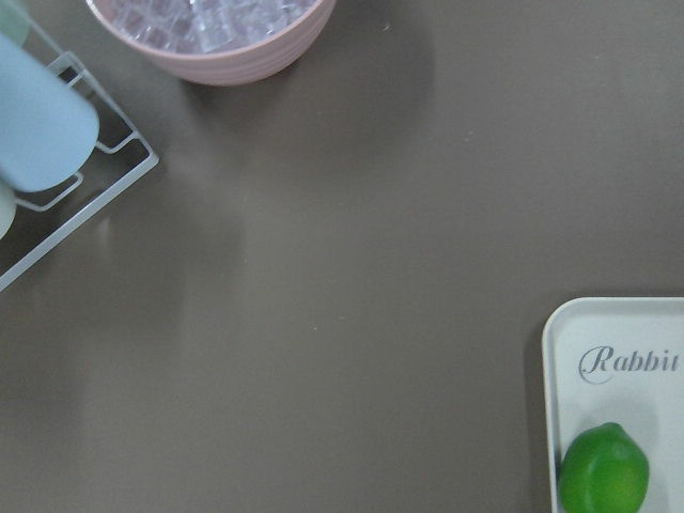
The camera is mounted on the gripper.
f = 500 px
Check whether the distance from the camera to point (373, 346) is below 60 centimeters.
Yes.
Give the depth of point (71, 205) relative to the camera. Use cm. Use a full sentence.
Looking through the camera, point (71, 205) is about 41.0 centimeters away.
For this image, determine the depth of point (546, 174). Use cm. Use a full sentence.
Measured from the camera, point (546, 174) is 40.1 centimeters away.
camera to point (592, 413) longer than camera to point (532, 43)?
No.
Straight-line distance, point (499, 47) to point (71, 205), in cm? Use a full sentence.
The vector from point (499, 47) to point (71, 205) has a length of 38.4 centimeters.
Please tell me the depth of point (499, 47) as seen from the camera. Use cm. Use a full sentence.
In camera coordinates, point (499, 47) has a depth of 42.6 centimeters.
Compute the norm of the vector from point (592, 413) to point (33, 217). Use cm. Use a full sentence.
The distance of point (592, 413) from point (33, 217) is about 46.3 centimeters.
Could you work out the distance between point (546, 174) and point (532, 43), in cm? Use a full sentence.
Point (546, 174) and point (532, 43) are 11.9 centimeters apart.
